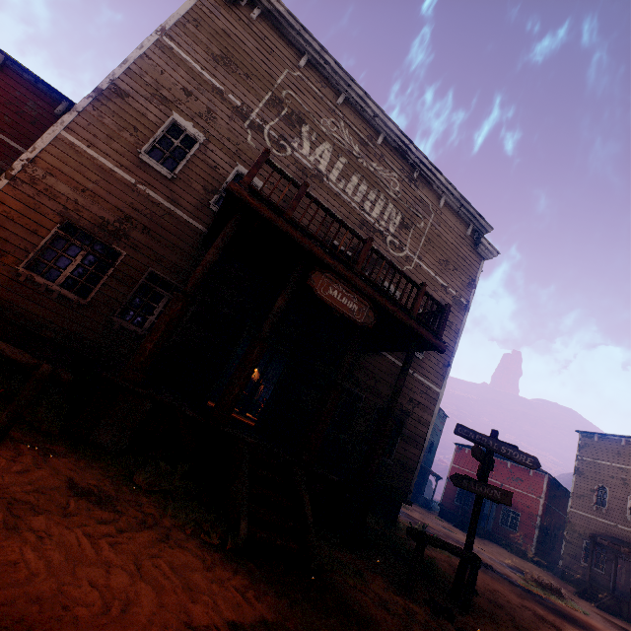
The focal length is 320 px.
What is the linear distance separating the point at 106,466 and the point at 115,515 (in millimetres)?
1356

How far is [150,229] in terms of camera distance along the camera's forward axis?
315 inches

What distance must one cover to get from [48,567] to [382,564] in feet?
19.1

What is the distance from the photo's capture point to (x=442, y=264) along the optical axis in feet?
42.6

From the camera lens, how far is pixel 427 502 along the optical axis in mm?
34594

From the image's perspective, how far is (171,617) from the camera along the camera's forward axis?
224 cm

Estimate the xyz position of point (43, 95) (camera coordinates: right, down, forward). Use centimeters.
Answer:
(-832, -675, 966)

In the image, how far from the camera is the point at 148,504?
372 cm

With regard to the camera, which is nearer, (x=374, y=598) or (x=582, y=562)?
(x=374, y=598)

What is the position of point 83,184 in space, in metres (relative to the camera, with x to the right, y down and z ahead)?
(-5.46, -3.07, 7.42)

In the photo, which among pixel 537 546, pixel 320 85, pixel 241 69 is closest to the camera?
pixel 241 69

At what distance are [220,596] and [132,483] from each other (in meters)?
2.09

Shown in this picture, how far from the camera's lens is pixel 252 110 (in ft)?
31.8

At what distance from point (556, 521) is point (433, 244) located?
3026cm

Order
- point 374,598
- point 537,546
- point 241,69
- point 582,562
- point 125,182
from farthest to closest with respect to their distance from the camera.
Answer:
point 537,546 → point 582,562 → point 241,69 → point 125,182 → point 374,598

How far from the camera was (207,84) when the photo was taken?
9109mm

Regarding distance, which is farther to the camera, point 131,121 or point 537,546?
point 537,546

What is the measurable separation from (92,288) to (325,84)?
10.1 metres

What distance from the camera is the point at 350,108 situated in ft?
37.9

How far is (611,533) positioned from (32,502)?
32.2 metres

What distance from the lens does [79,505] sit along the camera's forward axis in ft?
9.90

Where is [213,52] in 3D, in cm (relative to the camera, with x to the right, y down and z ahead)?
(-301, -775, 930)

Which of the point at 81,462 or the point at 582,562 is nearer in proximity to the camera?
the point at 81,462
